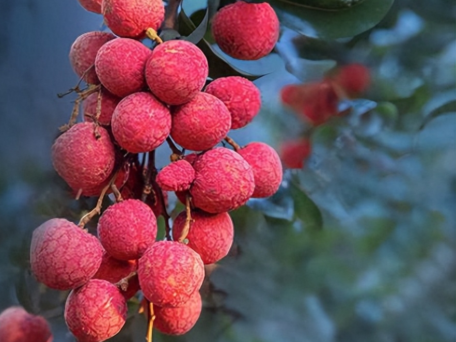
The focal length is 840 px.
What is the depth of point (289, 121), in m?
0.670
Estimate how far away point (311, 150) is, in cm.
68.6
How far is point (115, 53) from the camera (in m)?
0.362
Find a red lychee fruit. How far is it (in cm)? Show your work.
Location: (84, 157)
Edges: (83, 195), (84, 122)
Apparent span = sqrt((84 - 83)^2 + (195 - 122)^2) = 73 px
True span: about 3.2 cm
Distance from the camera = focal length * true span / apparent span = 840 * 3.2 / 73 = 36.8 cm
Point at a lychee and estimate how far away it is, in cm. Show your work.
Location: (246, 29)
Edges: (211, 29), (279, 30)
Apparent span = sqrt((279 - 211)^2 + (30 - 29)^2) = 68 px
True span: about 3.4 cm
Distance from the camera = focal length * true span / apparent span = 840 * 3.4 / 68 = 42.0 cm
